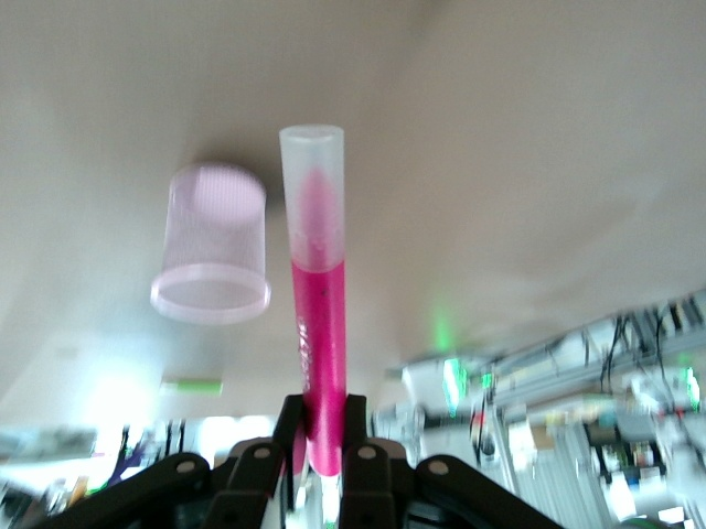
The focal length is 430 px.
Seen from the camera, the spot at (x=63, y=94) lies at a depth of 27.3 centimeters.
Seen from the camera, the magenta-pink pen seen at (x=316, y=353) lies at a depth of 13.0 centimeters.
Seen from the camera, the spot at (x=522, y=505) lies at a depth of 9.7 centimeters.
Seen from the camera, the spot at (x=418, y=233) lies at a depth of 46.7 centimeters.
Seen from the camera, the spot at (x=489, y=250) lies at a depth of 51.7 centimeters.
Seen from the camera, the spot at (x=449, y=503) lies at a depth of 9.9 centimeters.
